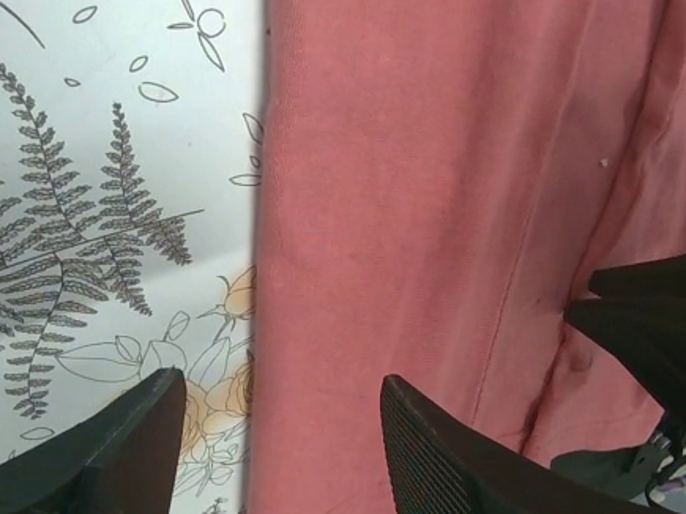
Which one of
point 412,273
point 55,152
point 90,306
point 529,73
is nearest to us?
point 55,152

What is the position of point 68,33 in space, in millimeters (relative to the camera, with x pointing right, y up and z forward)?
(-60, 49, 134)

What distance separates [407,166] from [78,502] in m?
0.147

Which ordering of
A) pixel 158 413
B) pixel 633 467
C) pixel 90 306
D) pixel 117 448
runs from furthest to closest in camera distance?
pixel 633 467 > pixel 90 306 > pixel 158 413 > pixel 117 448

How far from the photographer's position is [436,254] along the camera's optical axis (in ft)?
0.751

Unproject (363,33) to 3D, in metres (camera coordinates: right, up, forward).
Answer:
(0.005, 0.058, 0.167)

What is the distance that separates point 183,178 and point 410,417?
0.091m

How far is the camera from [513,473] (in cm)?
8.6

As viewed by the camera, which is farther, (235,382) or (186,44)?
(235,382)

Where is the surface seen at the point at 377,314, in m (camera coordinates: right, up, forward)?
(0.012, -0.021, 0.228)

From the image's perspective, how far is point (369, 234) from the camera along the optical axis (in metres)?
0.206

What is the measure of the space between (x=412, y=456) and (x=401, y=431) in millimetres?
11

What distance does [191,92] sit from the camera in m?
0.155

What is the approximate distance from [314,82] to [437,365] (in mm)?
139

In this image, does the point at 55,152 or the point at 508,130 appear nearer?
the point at 55,152

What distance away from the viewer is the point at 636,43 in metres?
0.229

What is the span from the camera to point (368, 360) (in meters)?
0.235

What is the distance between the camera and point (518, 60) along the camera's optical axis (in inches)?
7.88

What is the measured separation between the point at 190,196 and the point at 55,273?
0.041 meters

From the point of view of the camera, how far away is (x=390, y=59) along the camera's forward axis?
0.175 m

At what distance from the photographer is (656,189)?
27.4 cm

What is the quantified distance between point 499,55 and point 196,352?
0.424ft

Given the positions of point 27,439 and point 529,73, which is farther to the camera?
point 529,73
